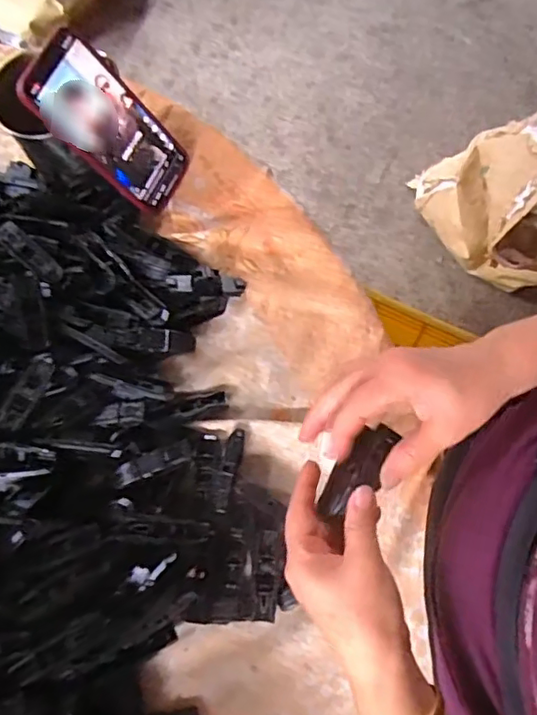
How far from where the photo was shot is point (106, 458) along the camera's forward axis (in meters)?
0.506

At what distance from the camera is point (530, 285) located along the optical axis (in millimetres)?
1246

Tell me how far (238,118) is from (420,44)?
49.4cm

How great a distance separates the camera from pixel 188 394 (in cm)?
52.3

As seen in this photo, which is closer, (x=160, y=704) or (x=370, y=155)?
(x=160, y=704)

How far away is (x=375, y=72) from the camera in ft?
4.717

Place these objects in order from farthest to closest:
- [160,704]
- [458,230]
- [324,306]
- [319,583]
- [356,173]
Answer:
[356,173]
[458,230]
[324,306]
[160,704]
[319,583]

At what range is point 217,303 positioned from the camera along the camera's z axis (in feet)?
1.785

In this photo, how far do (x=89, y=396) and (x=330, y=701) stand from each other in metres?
0.325

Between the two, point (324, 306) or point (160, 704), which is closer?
point (160, 704)

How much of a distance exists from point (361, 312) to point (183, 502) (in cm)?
23.9

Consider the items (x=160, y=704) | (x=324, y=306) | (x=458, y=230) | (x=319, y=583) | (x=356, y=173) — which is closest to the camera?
(x=319, y=583)

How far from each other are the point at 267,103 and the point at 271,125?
0.177ft

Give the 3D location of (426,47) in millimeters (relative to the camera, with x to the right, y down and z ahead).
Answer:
(395, -771, 1449)

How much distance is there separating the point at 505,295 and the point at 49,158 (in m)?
1.054

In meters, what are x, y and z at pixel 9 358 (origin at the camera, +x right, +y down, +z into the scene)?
(-0.219, 0.001, 0.496)

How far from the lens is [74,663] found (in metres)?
0.431

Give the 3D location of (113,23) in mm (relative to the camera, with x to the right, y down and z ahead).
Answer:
(-366, -791, 1410)

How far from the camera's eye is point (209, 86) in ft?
4.694

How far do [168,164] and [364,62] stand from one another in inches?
42.57

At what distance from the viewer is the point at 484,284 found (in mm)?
1306

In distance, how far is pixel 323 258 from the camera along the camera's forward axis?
0.565 metres

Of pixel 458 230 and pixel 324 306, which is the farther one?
pixel 458 230
